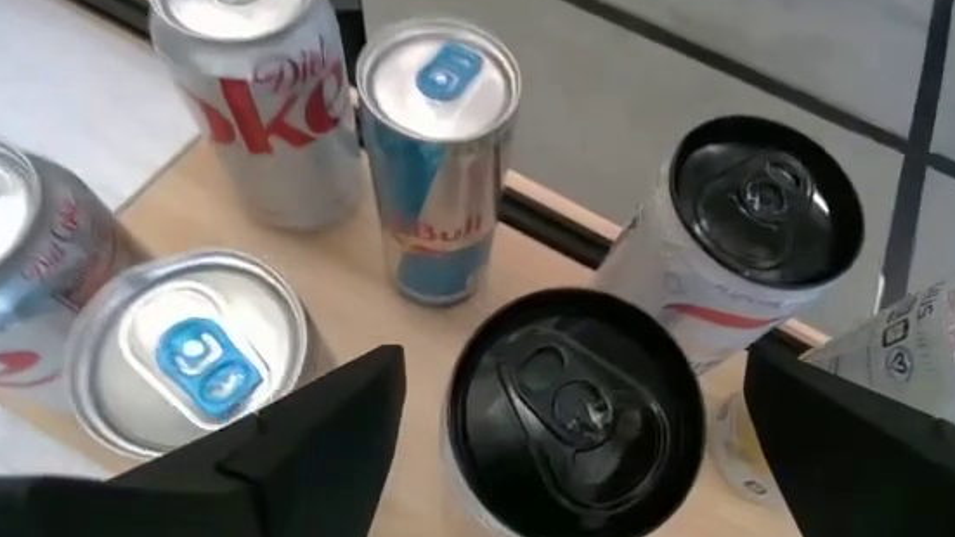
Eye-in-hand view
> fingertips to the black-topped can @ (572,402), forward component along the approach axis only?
0.3 inches.
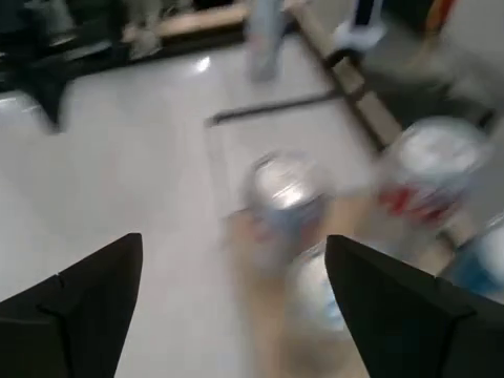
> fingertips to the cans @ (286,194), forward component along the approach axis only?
5.2 inches.
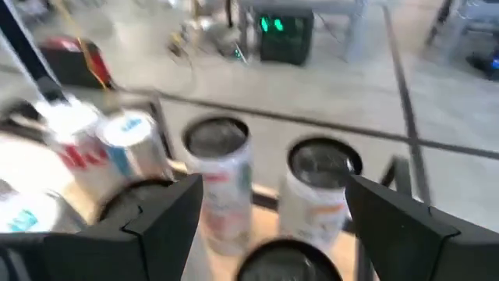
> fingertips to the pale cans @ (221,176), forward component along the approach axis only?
3.1 inches.
